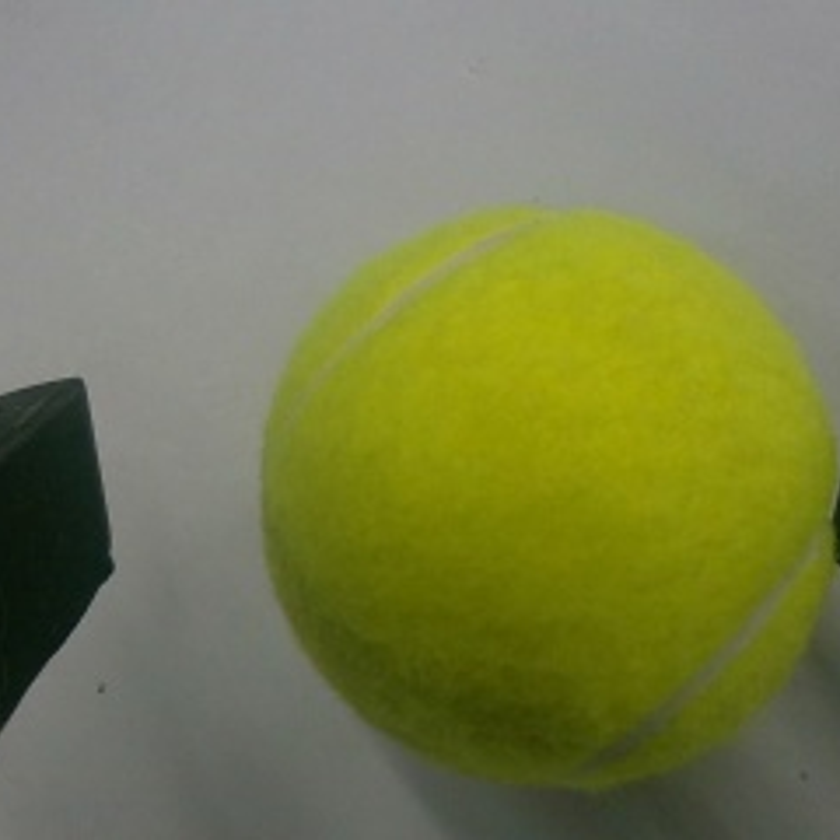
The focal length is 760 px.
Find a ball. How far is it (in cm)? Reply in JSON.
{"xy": [551, 502], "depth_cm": 6.2}
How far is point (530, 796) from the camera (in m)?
0.112
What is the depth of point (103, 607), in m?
0.136
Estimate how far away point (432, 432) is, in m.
0.066
